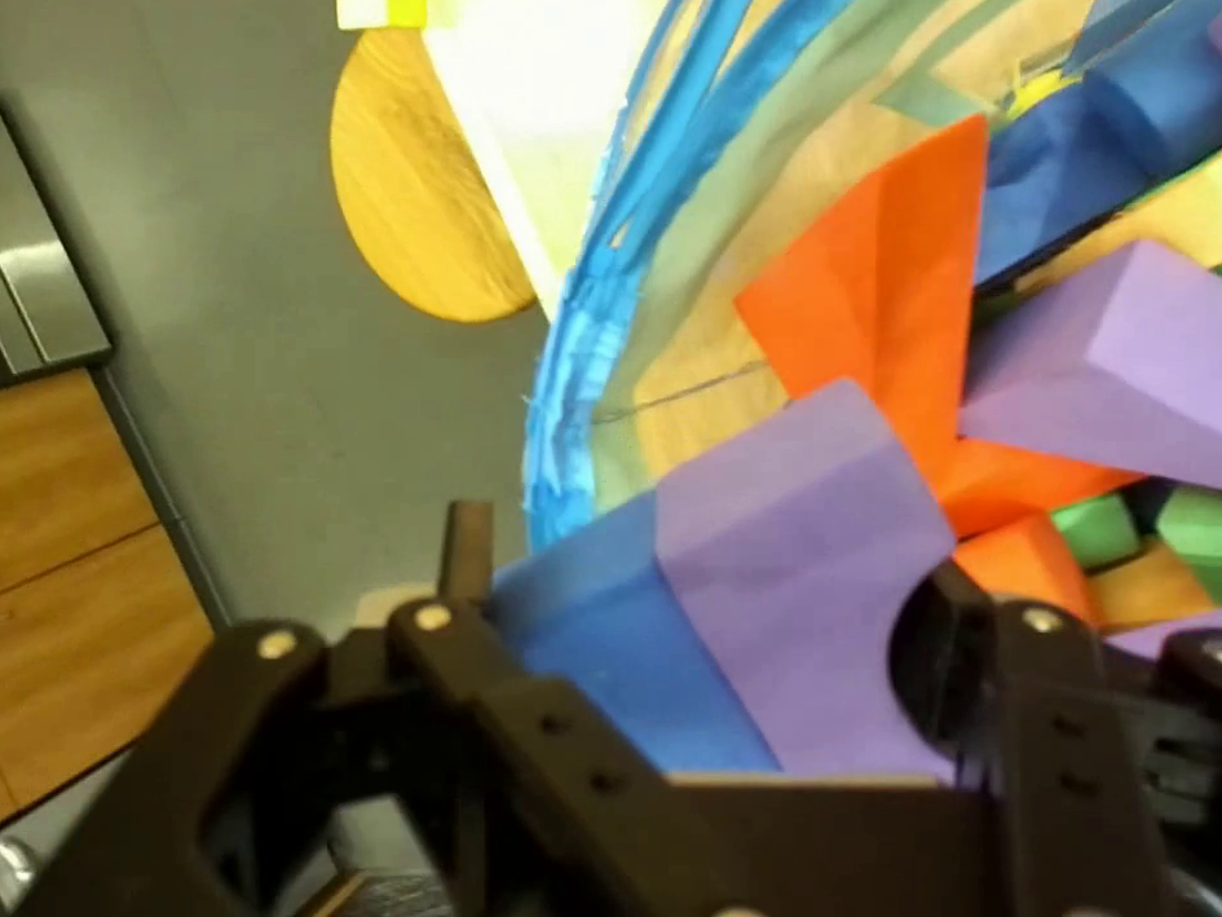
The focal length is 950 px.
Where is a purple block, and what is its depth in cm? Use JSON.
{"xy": [804, 533], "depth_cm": 13.3}
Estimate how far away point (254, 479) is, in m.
2.224
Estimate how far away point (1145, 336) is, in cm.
22.4
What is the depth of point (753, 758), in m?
0.147
